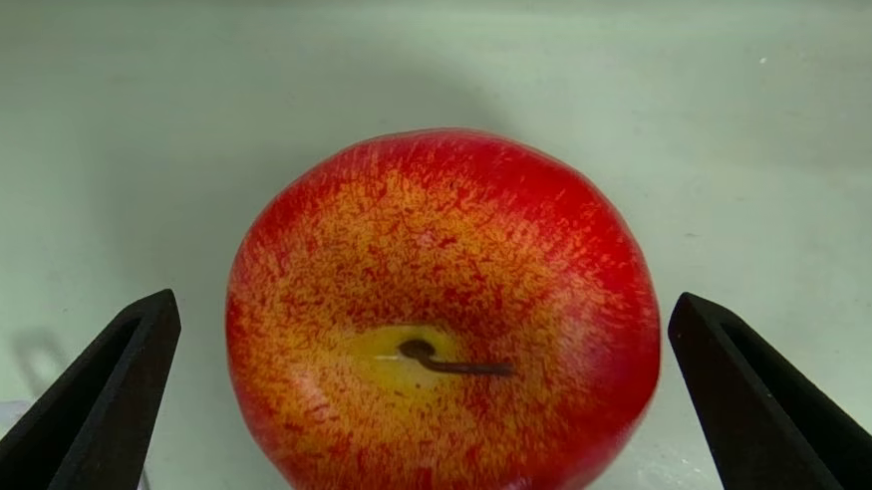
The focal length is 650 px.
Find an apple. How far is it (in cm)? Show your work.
Position in the image: (442, 330)
Endpoints: (227, 354), (658, 318)
Span in pixels = √((658 - 227)² + (354 - 318)²) = 433 px
Real span ≈ 7.1 cm
Depth = focal length · real span / span in pixels = 650 · 7.1 / 433 = 10.7 cm
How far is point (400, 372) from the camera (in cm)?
10.4
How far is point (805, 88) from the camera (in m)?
0.146
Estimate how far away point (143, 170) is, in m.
0.173
